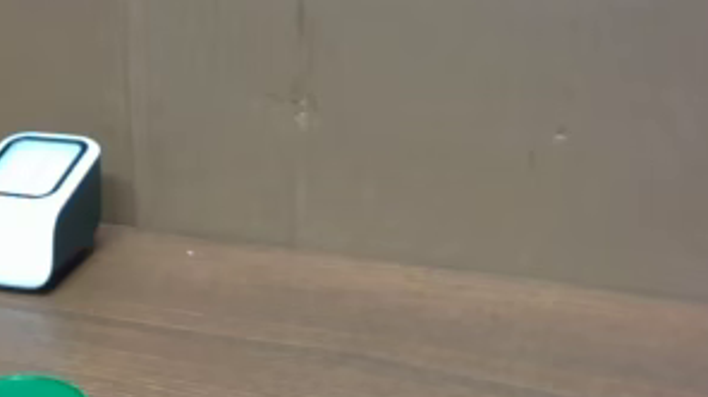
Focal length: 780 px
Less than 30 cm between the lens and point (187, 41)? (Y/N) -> N.
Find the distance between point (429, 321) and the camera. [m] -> 0.552 m.
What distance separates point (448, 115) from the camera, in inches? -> 23.7 in.
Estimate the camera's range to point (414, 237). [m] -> 0.638 m.
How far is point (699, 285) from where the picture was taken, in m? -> 0.609 m.
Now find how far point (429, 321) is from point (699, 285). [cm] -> 20.9 cm.
